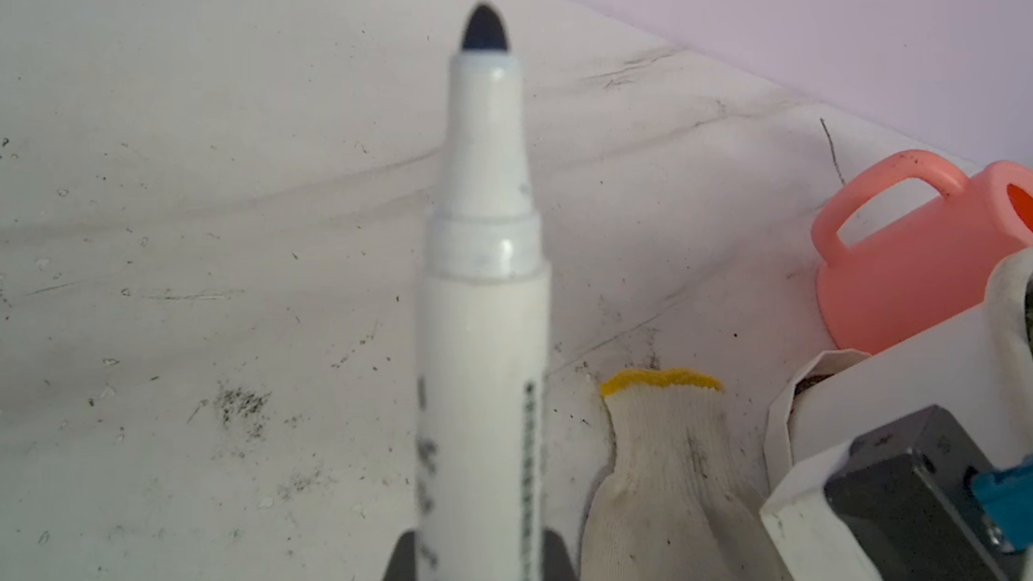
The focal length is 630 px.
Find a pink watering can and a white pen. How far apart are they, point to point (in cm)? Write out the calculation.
Pink watering can: at (894, 282), depth ~ 37.7 cm
White pen: at (484, 286), depth ~ 5.7 cm
Gap across the image ~ 24.9 cm
Depth gap = 37.7 - 5.7 = 32.0 cm
Straight-line distance = sqrt(gap across the image**2 + depth gap**2) = sqrt(24.9**2 + 32.0**2) = 40.5 cm
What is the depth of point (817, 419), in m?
0.323
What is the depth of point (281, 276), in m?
0.279
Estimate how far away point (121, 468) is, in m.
0.221
